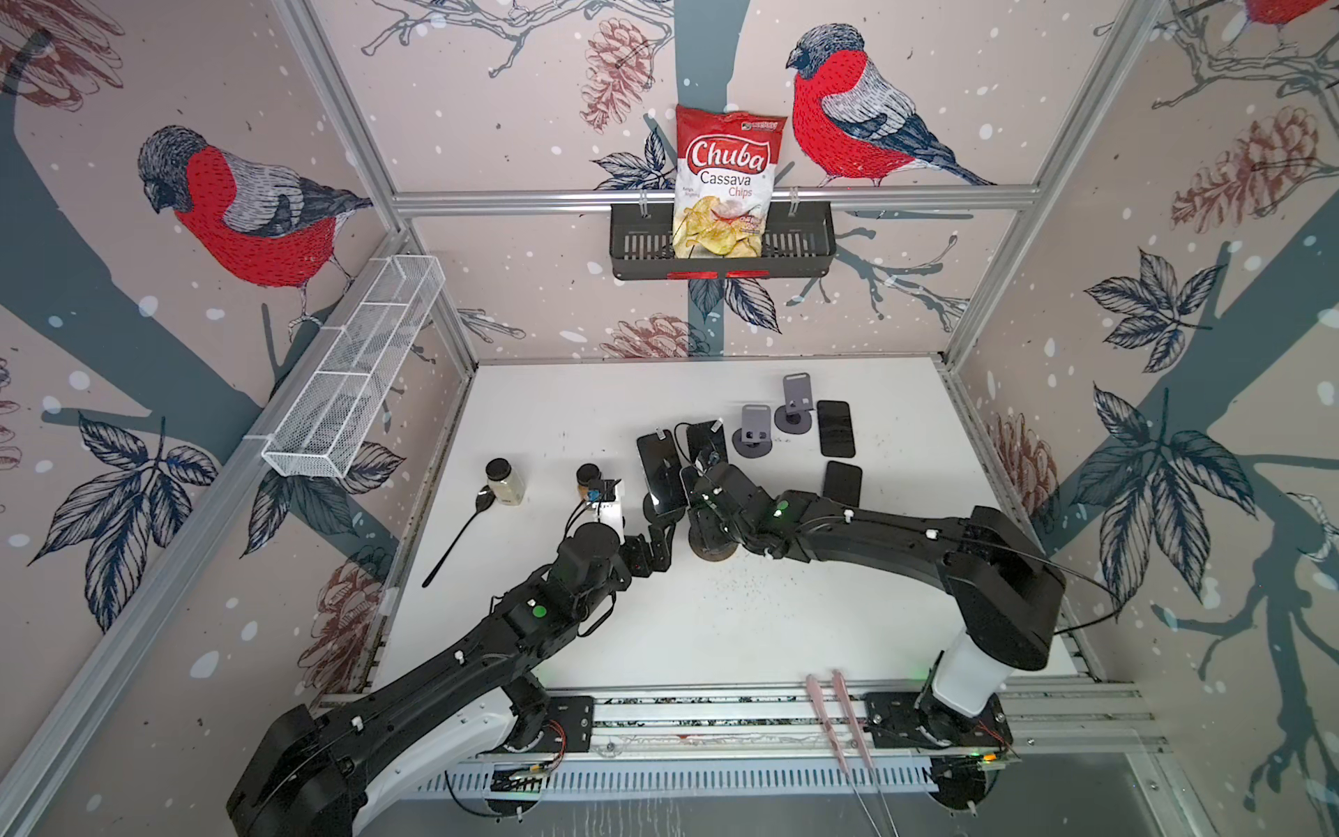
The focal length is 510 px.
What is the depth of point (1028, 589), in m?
0.479
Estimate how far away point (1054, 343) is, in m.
0.928
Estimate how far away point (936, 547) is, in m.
0.498
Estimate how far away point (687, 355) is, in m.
1.280
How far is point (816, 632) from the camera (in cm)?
83.3
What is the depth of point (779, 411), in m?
1.129
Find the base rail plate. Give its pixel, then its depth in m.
(860, 737), 0.715 m
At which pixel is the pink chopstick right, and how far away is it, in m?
(839, 683), 0.795 m
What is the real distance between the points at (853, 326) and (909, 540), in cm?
79.7
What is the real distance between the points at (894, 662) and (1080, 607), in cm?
37.8
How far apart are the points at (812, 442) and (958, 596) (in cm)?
63.0
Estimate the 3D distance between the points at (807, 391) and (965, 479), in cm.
35.9
